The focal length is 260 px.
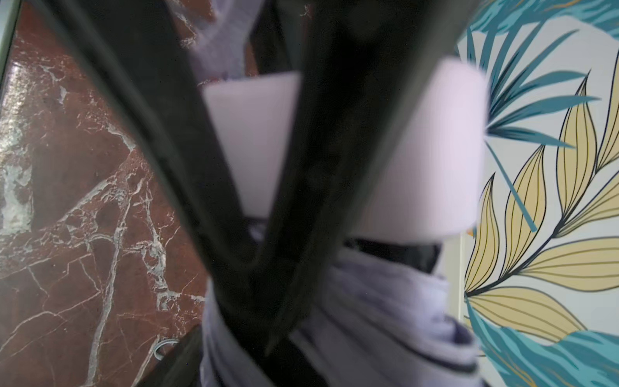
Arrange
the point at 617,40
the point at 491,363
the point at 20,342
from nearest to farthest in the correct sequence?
1. the point at 20,342
2. the point at 617,40
3. the point at 491,363

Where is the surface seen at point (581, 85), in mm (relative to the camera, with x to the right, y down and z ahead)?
(494, -184, 470)

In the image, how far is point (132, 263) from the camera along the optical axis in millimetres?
264

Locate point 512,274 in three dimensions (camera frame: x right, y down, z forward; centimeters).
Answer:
(40.7, 15.0, 52.5)

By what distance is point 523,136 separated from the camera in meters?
0.534

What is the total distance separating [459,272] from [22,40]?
1.656 ft

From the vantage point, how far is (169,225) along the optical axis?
0.934ft

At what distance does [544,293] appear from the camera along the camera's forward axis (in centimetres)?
48.5

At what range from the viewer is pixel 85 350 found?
240 mm

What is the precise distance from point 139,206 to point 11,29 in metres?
0.175

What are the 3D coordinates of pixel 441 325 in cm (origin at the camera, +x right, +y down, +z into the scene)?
(2.4, 2.3, 4.9)

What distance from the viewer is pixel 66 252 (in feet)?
0.779

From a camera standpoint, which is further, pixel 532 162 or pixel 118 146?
pixel 532 162

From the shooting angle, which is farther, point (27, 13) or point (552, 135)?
point (552, 135)

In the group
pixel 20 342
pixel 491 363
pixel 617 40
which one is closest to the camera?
pixel 20 342

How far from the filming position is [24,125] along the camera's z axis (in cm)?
22.7

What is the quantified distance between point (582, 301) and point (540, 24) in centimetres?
50.1

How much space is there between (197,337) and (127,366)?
0.805 ft

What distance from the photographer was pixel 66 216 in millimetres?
239

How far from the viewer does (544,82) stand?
515 millimetres

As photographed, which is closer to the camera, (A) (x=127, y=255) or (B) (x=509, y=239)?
(A) (x=127, y=255)

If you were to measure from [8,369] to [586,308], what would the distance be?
74.3cm

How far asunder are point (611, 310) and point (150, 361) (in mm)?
659
